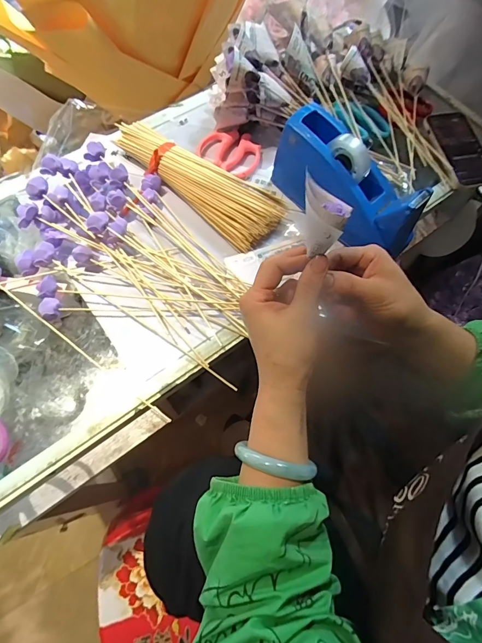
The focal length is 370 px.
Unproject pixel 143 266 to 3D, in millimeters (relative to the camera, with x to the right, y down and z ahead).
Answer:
(-124, -71, 467)

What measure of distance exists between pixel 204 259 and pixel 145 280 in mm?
81

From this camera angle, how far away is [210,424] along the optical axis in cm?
114.8

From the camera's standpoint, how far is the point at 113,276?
47.6 cm

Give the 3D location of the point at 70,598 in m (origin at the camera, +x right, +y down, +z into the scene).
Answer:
(-0.451, 0.733, 0.971)

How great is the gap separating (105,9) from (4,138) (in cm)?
106.7

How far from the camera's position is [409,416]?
506 mm

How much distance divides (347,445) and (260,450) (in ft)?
0.845

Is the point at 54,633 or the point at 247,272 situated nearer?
the point at 247,272

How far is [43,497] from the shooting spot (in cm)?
52.5

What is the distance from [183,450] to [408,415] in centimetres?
81.6

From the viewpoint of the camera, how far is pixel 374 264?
0.330 metres

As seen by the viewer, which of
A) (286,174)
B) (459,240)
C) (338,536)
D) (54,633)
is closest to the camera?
(338,536)

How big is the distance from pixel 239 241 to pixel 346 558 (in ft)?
1.255

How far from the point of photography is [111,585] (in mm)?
623

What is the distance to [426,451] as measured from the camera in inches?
17.84

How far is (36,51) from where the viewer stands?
0.677 metres

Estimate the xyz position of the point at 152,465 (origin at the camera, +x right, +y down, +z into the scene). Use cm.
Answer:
(-27.5, 44.7, 114.1)

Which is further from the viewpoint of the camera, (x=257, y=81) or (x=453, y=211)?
(x=453, y=211)

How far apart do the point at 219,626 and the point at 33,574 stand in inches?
39.94

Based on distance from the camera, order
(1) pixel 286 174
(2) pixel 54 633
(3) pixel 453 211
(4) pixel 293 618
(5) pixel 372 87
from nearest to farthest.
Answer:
(4) pixel 293 618, (1) pixel 286 174, (5) pixel 372 87, (3) pixel 453 211, (2) pixel 54 633

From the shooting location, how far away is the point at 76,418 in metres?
0.566

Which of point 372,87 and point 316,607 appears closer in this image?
point 316,607
